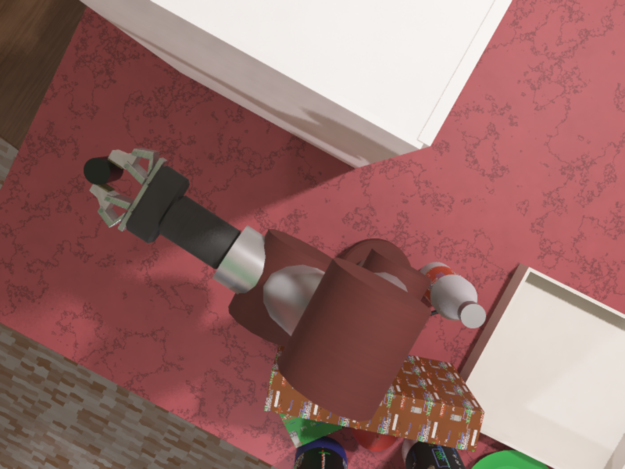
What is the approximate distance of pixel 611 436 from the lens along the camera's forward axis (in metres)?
0.911

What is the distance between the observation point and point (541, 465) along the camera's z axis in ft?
2.969

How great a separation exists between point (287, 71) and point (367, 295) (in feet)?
0.610

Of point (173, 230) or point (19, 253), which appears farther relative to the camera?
point (19, 253)

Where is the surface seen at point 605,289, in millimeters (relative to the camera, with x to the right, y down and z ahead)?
(470, 88, 889)

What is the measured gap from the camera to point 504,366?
35.56 inches

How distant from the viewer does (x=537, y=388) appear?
90.6cm

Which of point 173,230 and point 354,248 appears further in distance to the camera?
point 354,248

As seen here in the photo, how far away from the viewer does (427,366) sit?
2.829 ft

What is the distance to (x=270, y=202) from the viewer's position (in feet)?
2.914

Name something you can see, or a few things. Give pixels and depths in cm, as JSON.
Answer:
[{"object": "cylinder", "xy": [101, 170], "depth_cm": 56.2}, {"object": "bottle", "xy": [452, 295], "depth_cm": 72.1}]

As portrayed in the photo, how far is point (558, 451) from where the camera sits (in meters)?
0.916

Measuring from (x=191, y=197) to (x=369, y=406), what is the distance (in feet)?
1.847

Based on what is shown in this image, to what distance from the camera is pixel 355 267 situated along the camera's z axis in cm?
45.2

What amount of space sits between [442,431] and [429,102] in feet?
1.859

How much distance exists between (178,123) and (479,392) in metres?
0.653

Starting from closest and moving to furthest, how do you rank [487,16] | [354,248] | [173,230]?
[487,16]
[173,230]
[354,248]

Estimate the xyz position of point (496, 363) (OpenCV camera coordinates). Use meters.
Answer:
(0.300, 0.211, 0.903)
